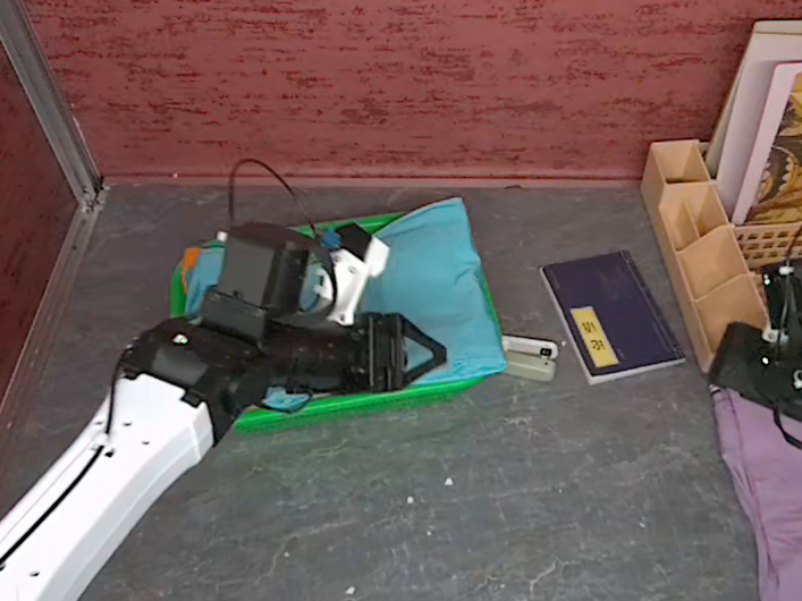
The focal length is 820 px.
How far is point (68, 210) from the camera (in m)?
1.25
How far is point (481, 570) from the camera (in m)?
0.87
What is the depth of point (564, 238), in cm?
117.4
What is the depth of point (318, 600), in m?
0.85
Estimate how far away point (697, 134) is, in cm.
117.7
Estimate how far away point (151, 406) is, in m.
0.52
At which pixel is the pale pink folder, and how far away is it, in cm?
(779, 53), 100.0 cm
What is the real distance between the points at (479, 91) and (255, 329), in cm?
63.3
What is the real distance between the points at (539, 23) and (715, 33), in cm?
22.9
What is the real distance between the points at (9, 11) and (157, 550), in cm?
67.2
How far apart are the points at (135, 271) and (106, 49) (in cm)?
30.0
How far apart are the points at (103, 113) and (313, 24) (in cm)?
35.2
